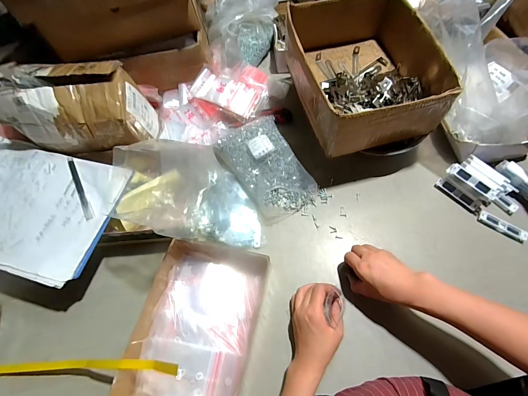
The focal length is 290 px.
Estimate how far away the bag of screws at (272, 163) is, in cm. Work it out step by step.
Edges: (238, 127), (295, 213)
Physical size ≈ 21.8 cm
Size in pixels = √((295 - 238)² + (213 - 127)²) = 103 px
Depth = focal length · physical size / size in pixels = 290 · 21.8 / 103 = 61.4 cm
